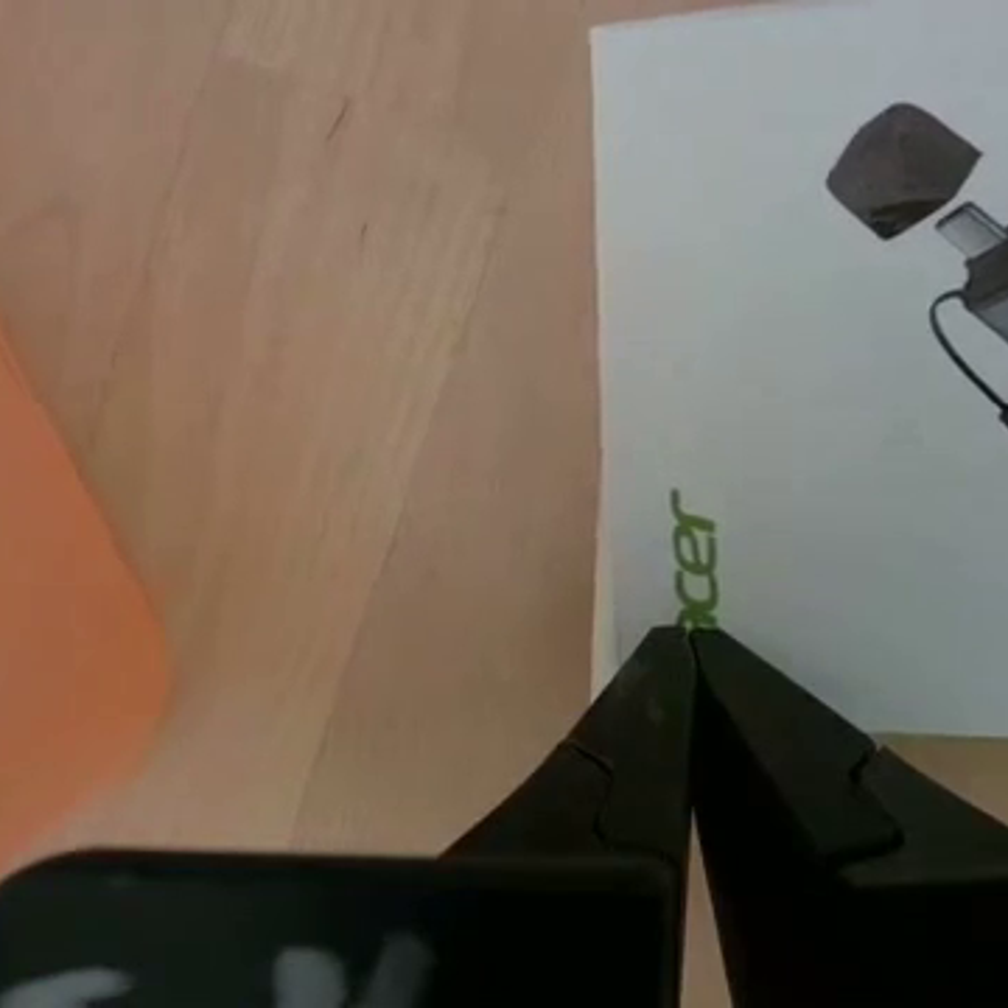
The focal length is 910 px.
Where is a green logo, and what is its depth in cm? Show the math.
Position in the image: (695, 530)
Endpoints: (692, 512), (699, 624)
Size in pixels = sqrt((699 - 692)^2 + (624 - 512)^2) = 112 px
True size ≈ 1.3 cm
Depth = focal length * true size / size in pixels = 910 * 1.3 / 112 = 10.6 cm
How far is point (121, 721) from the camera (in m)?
0.121
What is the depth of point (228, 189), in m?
0.121
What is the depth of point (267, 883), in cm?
3.5
